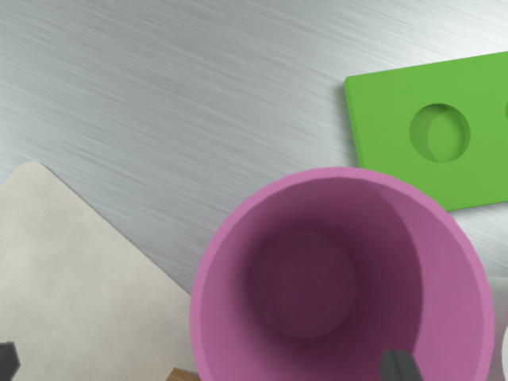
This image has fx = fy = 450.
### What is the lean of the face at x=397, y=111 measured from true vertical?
~90°

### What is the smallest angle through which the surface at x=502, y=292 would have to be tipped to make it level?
~88°

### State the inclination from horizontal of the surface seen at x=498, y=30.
~0°

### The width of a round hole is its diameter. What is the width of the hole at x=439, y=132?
~3 centimetres

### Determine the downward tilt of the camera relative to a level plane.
~83°

